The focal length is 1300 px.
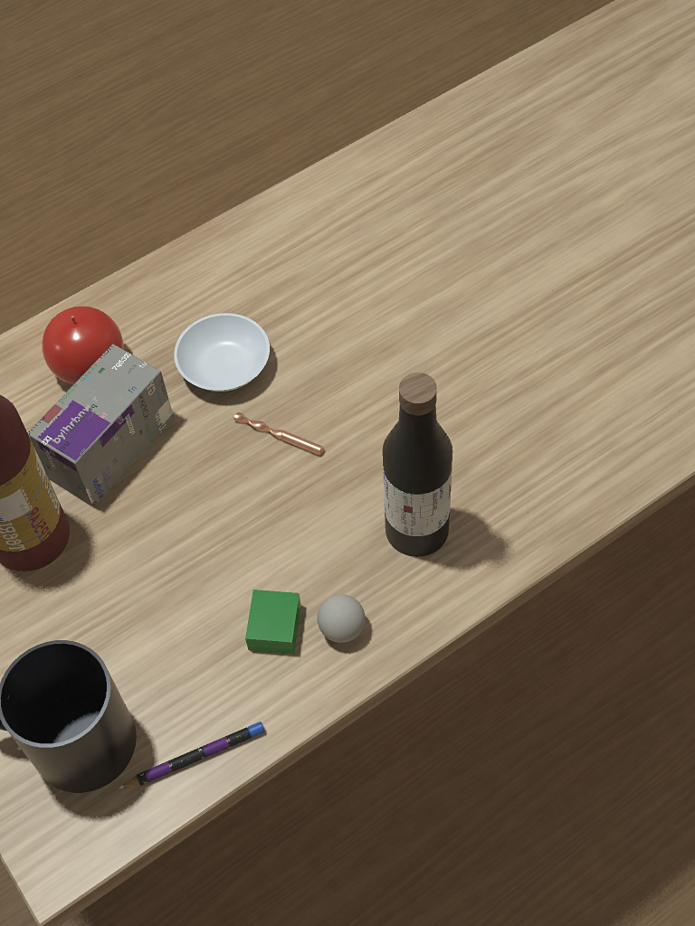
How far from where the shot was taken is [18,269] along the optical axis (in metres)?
2.435

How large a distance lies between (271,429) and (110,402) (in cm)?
16.1

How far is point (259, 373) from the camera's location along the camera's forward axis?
4.253 ft

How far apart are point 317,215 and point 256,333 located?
0.617 ft

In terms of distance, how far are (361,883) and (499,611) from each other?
0.783 metres

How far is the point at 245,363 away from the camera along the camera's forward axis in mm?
1332

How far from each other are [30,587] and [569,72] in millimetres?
871

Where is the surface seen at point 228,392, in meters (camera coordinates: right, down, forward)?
(-0.121, -0.072, 1.319)

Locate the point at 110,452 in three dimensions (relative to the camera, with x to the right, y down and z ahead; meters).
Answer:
(-0.224, -0.010, 1.230)

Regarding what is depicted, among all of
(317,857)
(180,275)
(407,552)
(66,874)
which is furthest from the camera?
(317,857)

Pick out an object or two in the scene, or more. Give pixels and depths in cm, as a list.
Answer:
- bottle (417, 472): 108.8 cm
- pen (195, 755): 110.8 cm

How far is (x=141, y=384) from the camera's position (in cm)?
122.8

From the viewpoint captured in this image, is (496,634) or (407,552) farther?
(496,634)

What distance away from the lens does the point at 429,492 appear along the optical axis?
1.113 m

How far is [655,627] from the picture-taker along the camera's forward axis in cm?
199.8

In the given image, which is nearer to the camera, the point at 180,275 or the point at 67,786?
the point at 67,786

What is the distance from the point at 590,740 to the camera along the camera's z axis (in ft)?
6.261

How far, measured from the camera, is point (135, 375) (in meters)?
1.234
